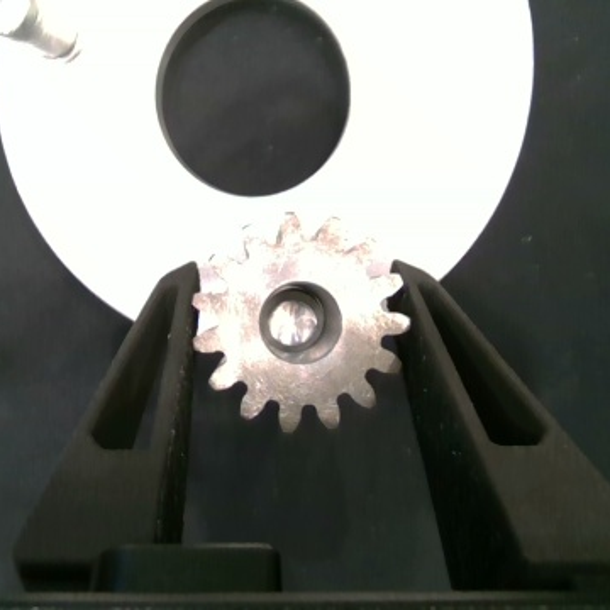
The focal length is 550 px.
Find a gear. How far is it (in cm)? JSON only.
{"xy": [295, 321], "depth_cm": 11.3}
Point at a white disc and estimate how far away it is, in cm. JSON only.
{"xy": [412, 178], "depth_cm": 14.1}
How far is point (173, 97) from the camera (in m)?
0.149
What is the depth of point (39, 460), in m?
0.180
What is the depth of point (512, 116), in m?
0.136
